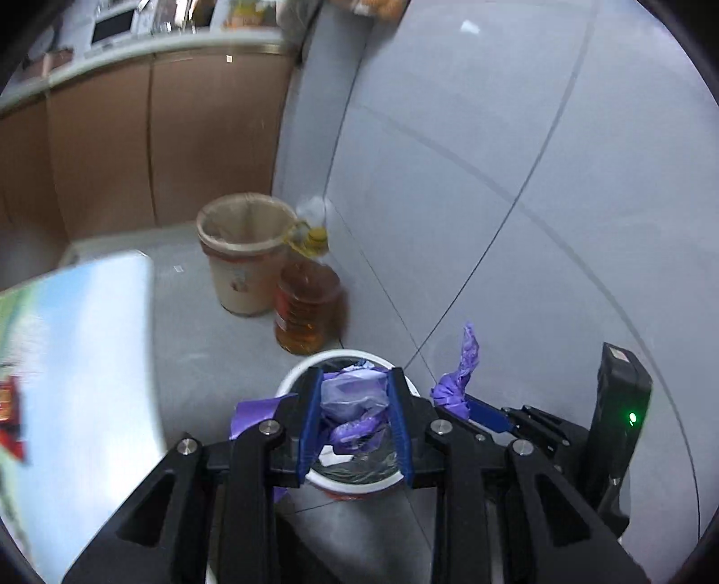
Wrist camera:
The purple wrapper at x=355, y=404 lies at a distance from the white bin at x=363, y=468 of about 381 mm.
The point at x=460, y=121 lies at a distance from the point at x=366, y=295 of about 429 mm.
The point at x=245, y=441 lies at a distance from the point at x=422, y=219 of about 430 mm.
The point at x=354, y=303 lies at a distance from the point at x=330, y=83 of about 607 mm.
